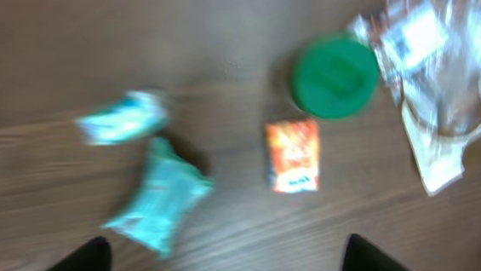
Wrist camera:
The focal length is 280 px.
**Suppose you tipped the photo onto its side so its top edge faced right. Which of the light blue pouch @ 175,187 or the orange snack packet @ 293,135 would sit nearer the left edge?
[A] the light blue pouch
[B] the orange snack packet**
A

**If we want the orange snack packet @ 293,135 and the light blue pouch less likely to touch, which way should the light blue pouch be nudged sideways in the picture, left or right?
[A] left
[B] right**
A

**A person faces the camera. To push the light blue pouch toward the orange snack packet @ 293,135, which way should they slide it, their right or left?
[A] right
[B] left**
B

